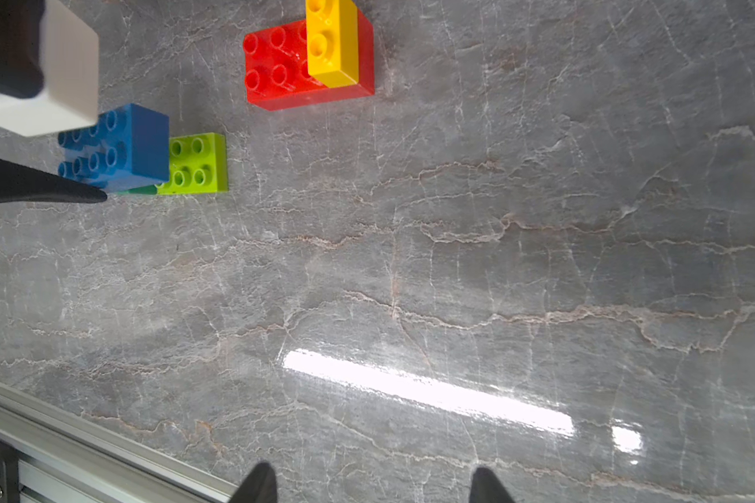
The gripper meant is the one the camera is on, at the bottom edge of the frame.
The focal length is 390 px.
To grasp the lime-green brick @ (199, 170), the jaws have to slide left.
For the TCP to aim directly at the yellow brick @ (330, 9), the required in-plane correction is 2 cm to the left and 10 cm up.
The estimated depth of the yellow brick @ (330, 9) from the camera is 16 cm.
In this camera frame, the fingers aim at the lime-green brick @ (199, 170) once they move up.
